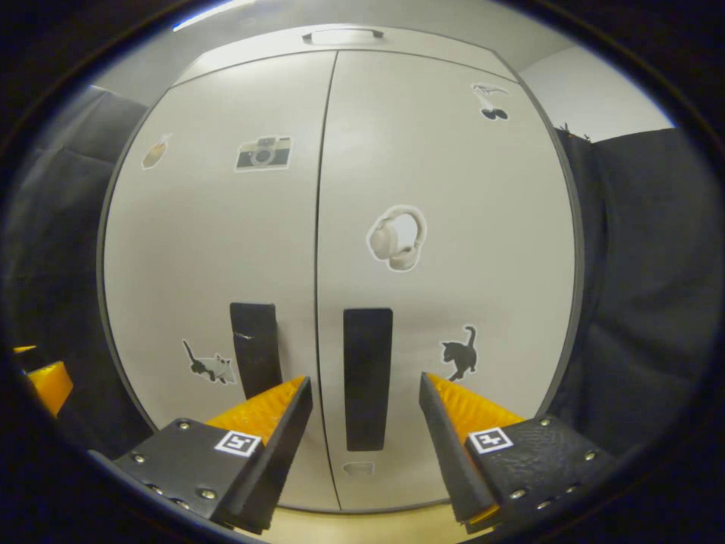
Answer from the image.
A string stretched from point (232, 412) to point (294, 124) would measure 23.6 cm.
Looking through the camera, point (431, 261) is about 16.6 cm away.
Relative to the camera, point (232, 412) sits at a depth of 8.4 cm.
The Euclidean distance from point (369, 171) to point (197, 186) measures 14.7 cm.
